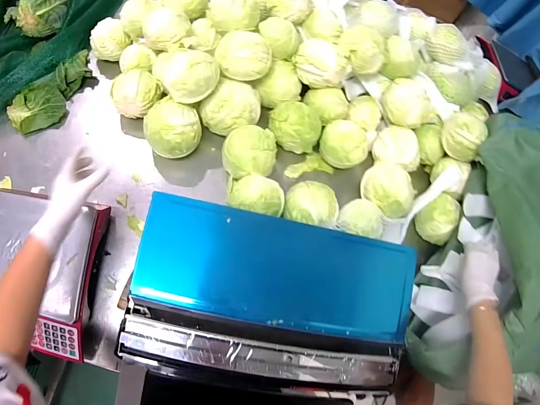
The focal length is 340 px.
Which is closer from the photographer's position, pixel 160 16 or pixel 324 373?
pixel 324 373

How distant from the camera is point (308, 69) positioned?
0.69 m

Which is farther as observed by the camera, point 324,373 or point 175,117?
point 175,117

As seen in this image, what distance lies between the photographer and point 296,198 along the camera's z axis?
654 mm

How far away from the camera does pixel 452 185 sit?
0.73 m

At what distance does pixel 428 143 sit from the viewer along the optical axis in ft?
2.59

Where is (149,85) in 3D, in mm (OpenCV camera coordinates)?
(-257, -261, 672)

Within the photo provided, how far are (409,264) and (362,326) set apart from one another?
0.14 m

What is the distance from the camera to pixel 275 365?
1.614ft

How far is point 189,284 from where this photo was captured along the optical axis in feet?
1.65

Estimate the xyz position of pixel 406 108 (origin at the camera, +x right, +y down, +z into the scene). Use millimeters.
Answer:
(328, -223, 727)

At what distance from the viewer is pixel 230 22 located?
2.111 feet

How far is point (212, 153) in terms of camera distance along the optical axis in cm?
75.1

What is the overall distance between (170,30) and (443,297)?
2.645 feet

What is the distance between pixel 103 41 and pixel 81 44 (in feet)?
0.46

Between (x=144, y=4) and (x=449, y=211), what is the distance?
33.66 inches

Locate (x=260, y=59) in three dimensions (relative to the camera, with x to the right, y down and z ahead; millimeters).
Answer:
(-12, -293, 644)

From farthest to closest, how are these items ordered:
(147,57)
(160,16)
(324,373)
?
1. (147,57)
2. (160,16)
3. (324,373)

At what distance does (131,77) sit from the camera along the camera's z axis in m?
0.66

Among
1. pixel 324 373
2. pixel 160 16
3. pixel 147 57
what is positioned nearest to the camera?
pixel 324 373

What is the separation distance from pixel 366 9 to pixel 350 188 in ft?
1.60

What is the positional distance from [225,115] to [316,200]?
0.828ft

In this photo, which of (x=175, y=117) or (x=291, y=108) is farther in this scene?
(x=291, y=108)
